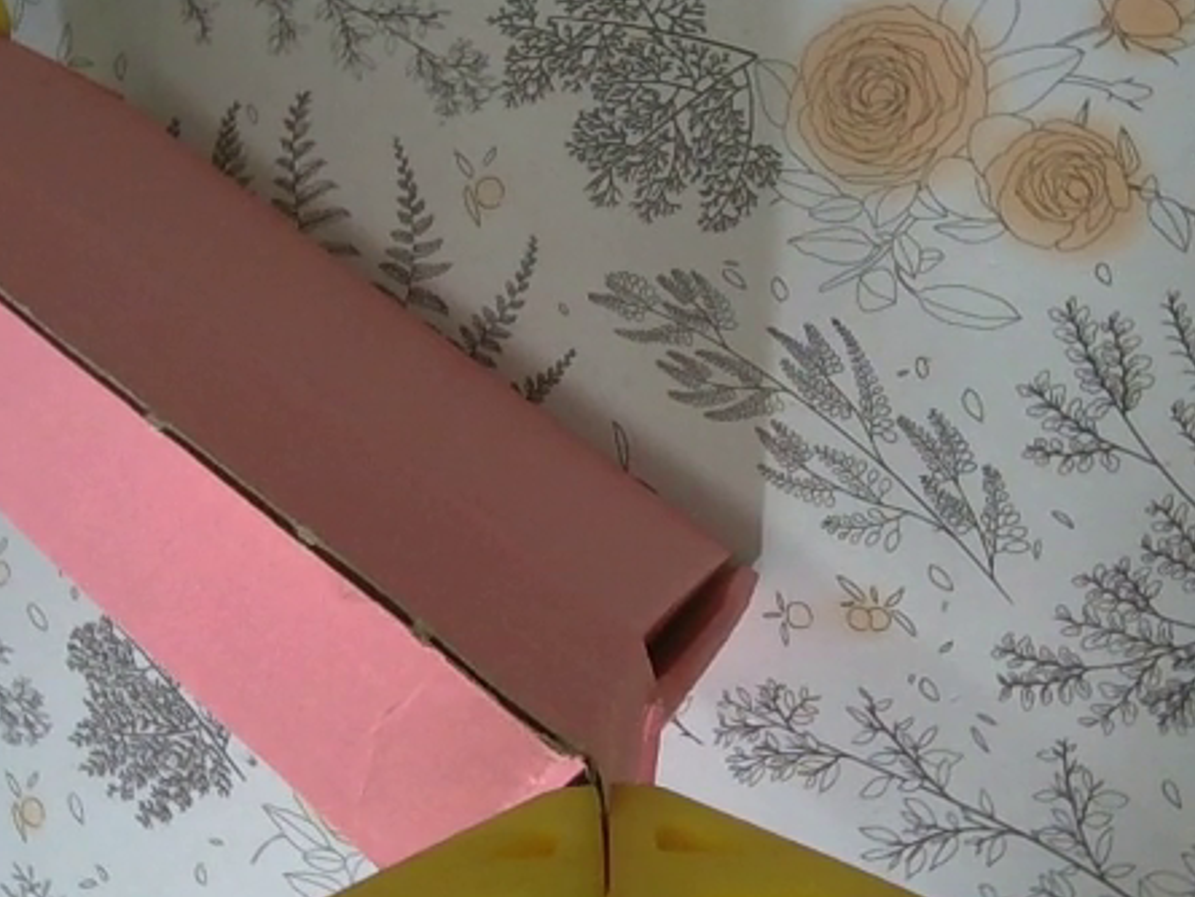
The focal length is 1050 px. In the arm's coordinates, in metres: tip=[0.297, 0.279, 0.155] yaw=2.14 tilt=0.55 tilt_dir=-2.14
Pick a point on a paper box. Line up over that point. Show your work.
Paper box: pixel (431, 605)
Going straight down, the gripper lands at: (757, 638)
Gap right in the image: about -0.022 m
Gap up in the image: about 0.019 m
Image right, in the arm's axes = (cos(yaw), sin(yaw)) = (cos(2.14), sin(2.14)) = (-0.539, 0.842)
Image up, in the arm's axes = (-sin(yaw), cos(yaw)) = (-0.842, -0.539)
Move = gap right * image right + gap up * image up = -0.022 * (-0.539, 0.842) + 0.019 * (-0.842, -0.539) = (-0.004, -0.029) m
New position = tip + move = (0.297, 0.279) + (-0.004, -0.029) = (0.293, 0.250) m
Length of the move = sqrt((-0.004)^2 + (-0.029)^2) = 0.029 m
Lined up already (within 0.02 m)? 0.029 >= 0.02, so no
